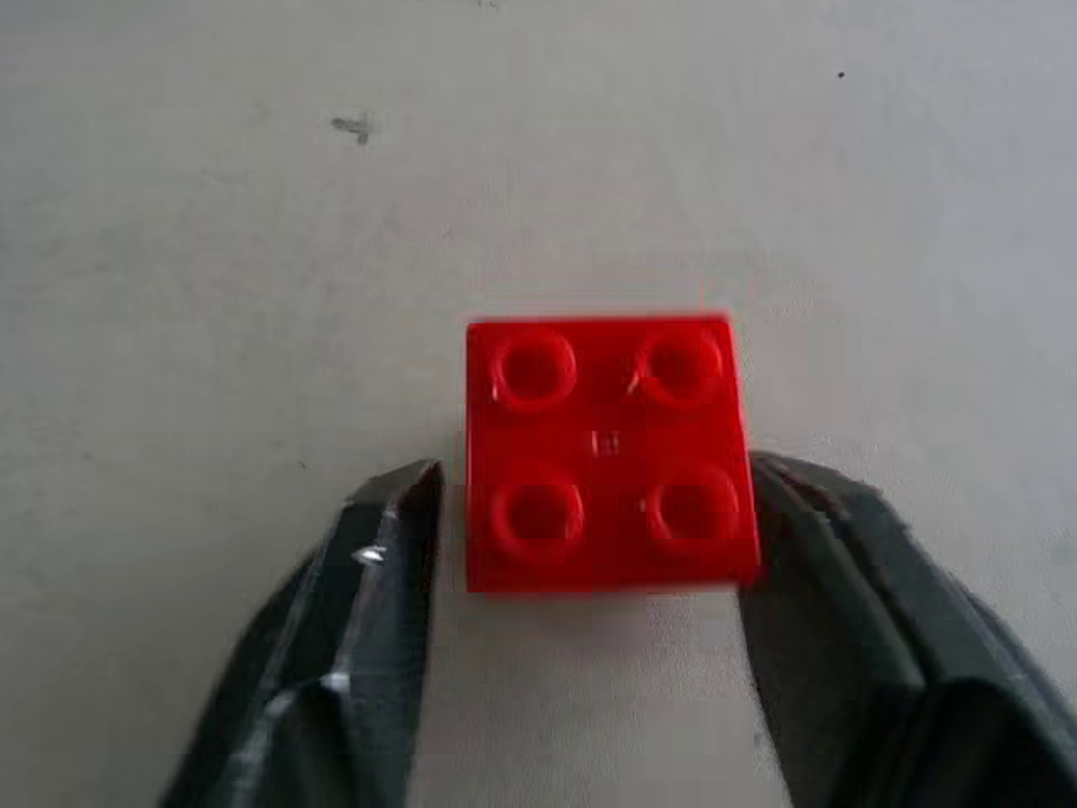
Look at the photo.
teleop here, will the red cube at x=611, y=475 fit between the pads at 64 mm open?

yes

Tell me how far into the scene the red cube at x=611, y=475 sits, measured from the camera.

78 mm

